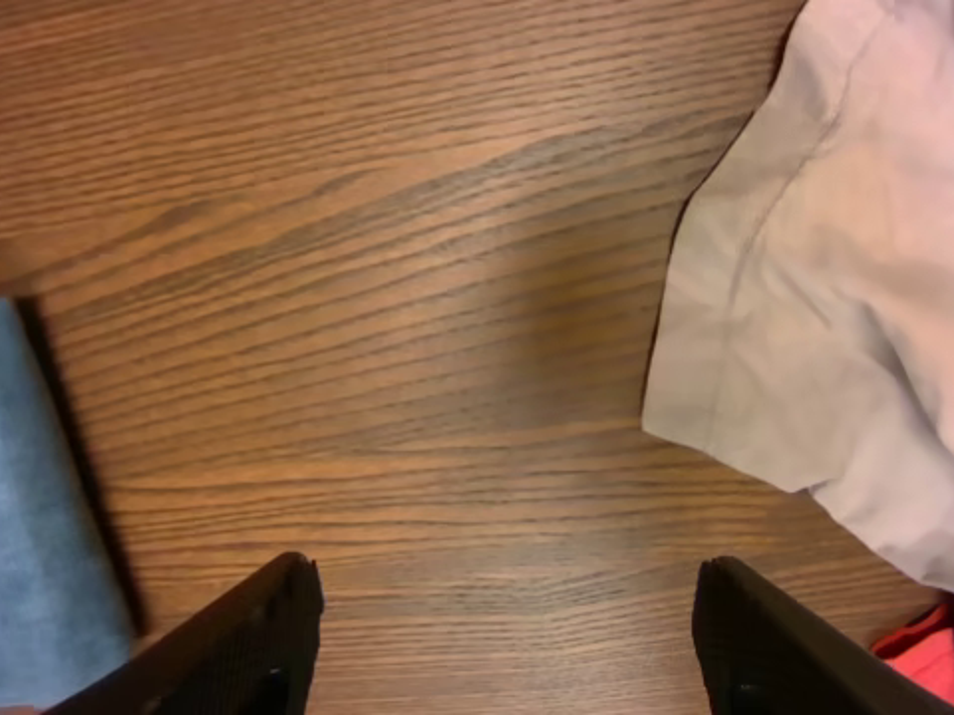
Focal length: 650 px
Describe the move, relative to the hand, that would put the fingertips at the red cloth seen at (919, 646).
Estimate: 18.0 cm to the right, 16.0 cm down and 13.0 cm forward.
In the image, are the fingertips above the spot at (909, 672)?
Yes.
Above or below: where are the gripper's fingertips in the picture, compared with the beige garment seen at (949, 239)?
The gripper's fingertips appear below the beige garment seen at (949, 239) in the picture.
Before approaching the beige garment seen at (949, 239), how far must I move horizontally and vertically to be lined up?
Slide 16.2 cm to the right and 1.2 cm up.
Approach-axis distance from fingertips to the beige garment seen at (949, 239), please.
16.1 cm along the approach axis.
